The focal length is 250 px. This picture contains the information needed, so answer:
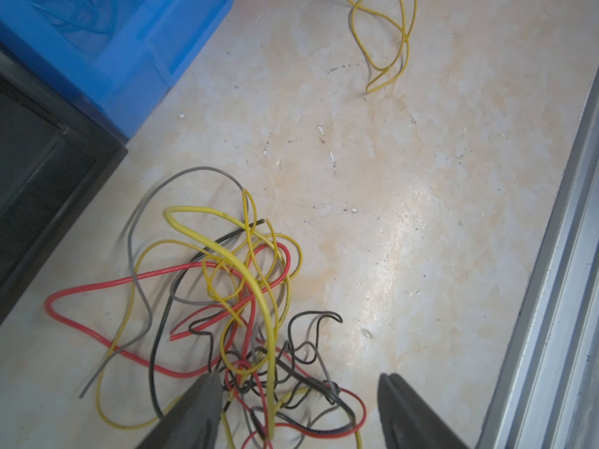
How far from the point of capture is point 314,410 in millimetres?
166

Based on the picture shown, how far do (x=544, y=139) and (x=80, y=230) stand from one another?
1.235 feet

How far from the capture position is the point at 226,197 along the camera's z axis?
7.01 inches

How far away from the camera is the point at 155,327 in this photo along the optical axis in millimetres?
157

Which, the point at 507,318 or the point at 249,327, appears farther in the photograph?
the point at 507,318

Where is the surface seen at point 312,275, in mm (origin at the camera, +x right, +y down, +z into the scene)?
(10, 35, 180)

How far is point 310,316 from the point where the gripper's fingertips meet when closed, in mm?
84

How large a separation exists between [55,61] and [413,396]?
179 mm

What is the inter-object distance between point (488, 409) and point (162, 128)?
0.31m

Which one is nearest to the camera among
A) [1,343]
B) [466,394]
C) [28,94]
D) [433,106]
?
[28,94]

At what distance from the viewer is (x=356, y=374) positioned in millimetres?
175

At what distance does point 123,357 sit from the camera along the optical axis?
15.2cm

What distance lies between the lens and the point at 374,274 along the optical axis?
18.8cm

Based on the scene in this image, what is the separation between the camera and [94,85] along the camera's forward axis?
117 millimetres

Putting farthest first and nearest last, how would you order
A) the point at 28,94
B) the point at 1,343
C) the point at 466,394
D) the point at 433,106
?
the point at 433,106
the point at 466,394
the point at 1,343
the point at 28,94

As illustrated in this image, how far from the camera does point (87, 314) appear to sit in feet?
0.50

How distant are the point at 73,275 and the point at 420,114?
276mm

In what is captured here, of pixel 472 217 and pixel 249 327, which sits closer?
pixel 249 327

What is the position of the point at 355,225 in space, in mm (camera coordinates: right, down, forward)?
(43, 2, 192)

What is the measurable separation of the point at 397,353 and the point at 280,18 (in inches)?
10.13

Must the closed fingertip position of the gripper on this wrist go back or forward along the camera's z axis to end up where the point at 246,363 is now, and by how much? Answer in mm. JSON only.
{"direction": "forward", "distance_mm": 63}

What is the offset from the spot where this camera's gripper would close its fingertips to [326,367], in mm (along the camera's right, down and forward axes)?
(21, 39, 80)

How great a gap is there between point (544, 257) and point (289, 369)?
0.23 m

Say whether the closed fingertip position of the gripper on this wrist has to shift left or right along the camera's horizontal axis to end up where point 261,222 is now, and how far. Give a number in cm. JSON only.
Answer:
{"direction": "left", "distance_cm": 2.2}

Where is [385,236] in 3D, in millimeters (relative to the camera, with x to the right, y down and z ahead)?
(65, 9, 195)

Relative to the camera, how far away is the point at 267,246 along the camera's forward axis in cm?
17.8

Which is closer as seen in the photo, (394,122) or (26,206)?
(26,206)
